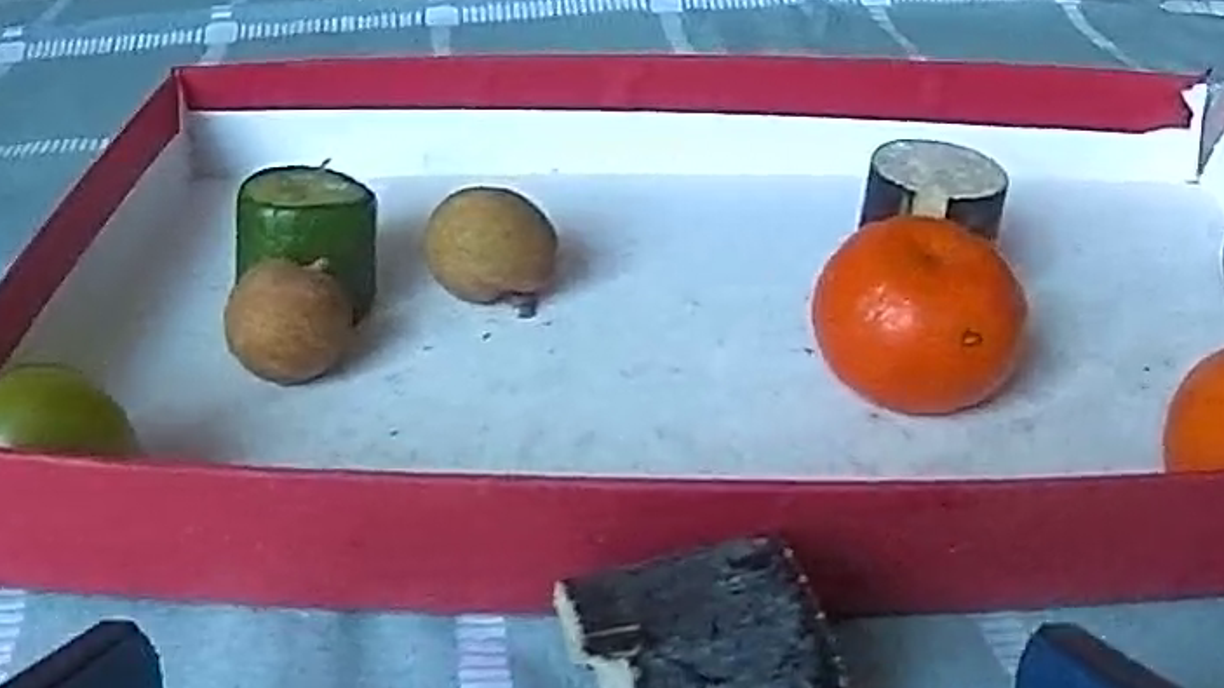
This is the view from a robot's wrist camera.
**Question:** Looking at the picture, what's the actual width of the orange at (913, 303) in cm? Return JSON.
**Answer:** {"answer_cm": 4.5}

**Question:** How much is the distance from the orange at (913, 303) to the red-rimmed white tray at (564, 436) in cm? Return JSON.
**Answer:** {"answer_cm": 7.6}

